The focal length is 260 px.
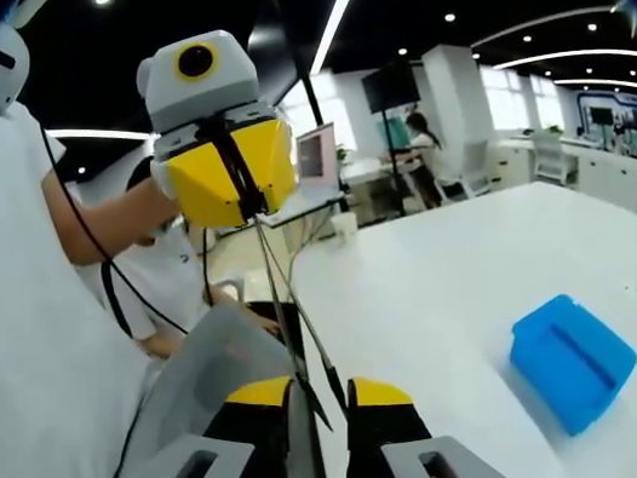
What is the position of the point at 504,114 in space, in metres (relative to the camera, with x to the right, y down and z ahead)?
(3.820, -2.669, 3.811)

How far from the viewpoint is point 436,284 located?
17.14 inches

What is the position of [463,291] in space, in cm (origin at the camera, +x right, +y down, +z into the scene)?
(25.4, 8.8, 39.3)

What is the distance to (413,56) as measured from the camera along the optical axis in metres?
3.678

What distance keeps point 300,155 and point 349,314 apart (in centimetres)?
77.9

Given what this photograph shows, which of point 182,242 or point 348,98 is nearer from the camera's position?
point 182,242

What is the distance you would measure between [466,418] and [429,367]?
9.2cm

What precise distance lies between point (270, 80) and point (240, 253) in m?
2.971

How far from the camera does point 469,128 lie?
134.53 inches

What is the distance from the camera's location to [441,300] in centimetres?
39.1

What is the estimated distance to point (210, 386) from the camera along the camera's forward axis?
220 mm

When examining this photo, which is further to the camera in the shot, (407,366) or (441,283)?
(441,283)

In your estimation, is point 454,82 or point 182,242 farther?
point 454,82

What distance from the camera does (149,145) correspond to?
4.030 m

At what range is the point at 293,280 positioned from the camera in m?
0.614

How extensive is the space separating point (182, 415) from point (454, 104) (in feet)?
15.306

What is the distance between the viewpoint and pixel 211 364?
24.0 cm
